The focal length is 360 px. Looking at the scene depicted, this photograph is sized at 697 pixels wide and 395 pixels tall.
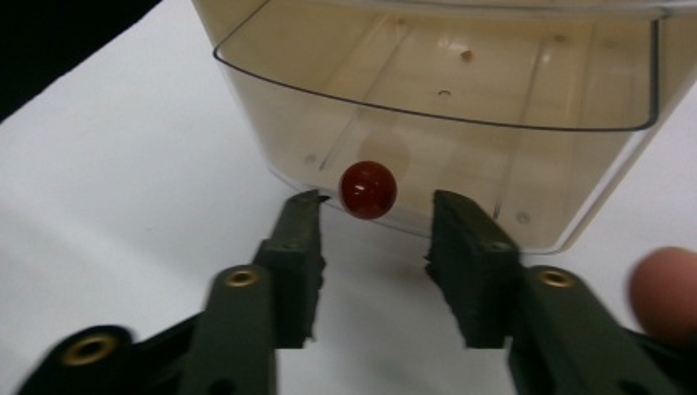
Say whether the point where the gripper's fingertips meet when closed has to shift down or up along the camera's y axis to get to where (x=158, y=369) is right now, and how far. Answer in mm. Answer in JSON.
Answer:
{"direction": "down", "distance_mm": 23}

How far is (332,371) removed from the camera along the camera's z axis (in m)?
0.131

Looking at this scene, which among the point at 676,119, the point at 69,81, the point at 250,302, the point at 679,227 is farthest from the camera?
the point at 69,81

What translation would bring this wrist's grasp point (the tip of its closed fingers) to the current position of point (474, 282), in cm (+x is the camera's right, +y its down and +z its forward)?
(1.8, 1.1, -3.8)

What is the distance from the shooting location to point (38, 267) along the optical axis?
6.97 inches

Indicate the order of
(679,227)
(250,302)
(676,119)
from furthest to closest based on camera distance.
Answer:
(676,119), (679,227), (250,302)

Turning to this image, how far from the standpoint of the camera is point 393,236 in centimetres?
15.9

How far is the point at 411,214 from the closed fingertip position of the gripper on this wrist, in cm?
5.1

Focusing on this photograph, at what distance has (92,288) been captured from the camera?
0.166 meters

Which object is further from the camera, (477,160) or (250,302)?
(477,160)

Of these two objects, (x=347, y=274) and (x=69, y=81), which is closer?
(x=347, y=274)

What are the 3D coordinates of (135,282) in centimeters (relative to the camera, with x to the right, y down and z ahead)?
(-9.8, 3.9, 16.4)

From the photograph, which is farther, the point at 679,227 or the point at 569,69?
the point at 569,69

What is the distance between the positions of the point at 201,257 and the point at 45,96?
0.719ft

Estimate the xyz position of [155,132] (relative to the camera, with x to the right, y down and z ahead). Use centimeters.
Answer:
(-12.2, -4.1, 22.6)

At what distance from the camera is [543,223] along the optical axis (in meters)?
0.141

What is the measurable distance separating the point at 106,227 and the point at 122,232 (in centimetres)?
1.2

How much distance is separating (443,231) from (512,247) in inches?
0.86

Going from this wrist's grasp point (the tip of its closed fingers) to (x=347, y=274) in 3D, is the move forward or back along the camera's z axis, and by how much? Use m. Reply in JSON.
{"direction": "forward", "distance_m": 0.040}

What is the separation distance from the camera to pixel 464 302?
80 millimetres

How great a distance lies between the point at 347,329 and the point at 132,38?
0.312m

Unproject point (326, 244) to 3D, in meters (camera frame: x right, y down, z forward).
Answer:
(-0.010, 0.021, 0.162)

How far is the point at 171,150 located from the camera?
0.702 feet

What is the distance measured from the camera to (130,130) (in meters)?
0.231

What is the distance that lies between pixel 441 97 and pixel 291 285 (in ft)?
0.520

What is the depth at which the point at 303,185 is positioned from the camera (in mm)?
173

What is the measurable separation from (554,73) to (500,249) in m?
0.170
